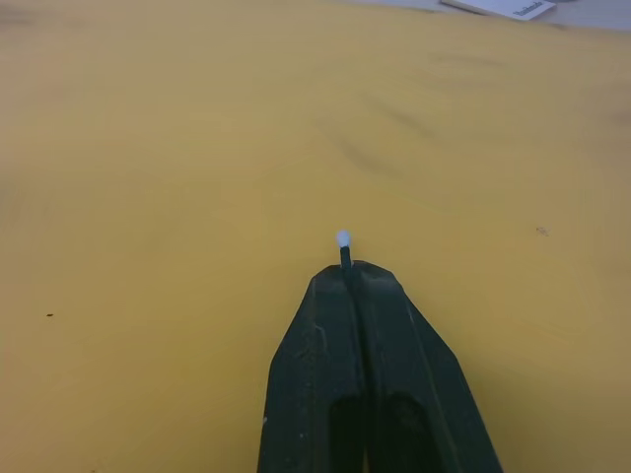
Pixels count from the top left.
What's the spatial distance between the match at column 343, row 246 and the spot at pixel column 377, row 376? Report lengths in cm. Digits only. 5
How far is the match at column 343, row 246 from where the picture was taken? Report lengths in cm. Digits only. 11
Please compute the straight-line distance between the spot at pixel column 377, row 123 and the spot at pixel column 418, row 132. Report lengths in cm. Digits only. 2
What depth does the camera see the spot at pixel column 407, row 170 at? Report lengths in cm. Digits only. 15
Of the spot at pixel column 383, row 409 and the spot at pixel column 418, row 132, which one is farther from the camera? spot at pixel column 418, row 132
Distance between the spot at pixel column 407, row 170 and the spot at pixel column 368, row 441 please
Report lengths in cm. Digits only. 11
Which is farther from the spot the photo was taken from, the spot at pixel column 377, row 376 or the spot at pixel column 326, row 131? spot at pixel column 326, row 131
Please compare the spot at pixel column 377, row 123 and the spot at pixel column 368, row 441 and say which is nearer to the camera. spot at pixel column 368, row 441
